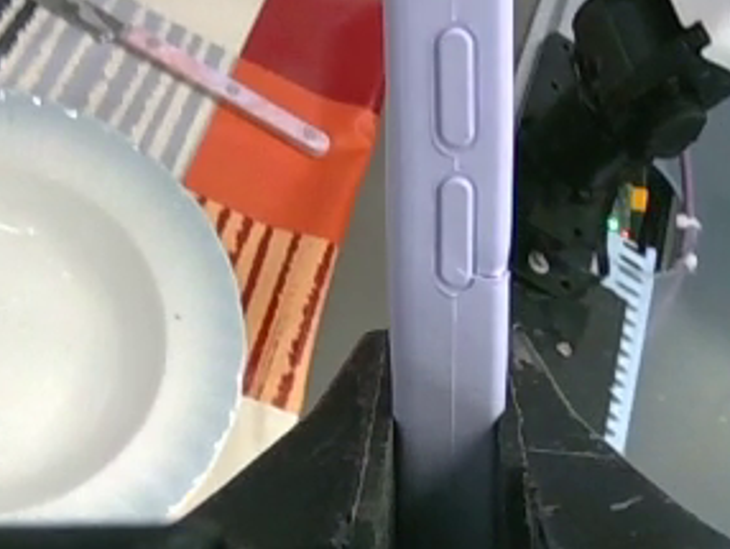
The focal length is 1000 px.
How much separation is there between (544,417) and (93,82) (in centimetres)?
43.1

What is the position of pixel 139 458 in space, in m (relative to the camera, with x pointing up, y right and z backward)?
(-0.071, -0.087, -0.397)

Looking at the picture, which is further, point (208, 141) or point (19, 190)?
point (208, 141)

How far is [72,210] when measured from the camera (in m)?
0.436

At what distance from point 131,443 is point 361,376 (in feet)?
0.975

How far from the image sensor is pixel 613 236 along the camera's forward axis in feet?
2.013

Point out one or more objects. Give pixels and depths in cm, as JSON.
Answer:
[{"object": "phone", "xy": [445, 52], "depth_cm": 9.1}]

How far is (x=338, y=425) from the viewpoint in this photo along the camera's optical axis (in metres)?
0.106

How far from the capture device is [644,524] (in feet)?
0.255

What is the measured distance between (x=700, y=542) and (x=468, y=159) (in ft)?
0.207

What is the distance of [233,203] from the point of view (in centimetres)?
50.1

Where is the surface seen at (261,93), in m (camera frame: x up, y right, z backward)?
(0.098, -0.055, -0.538)

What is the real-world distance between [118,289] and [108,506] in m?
0.095

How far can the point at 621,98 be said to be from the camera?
501 millimetres

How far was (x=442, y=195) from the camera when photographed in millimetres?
95

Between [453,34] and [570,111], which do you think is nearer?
[453,34]

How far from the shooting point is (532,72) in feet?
2.100

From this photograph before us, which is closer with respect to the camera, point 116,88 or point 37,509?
point 37,509
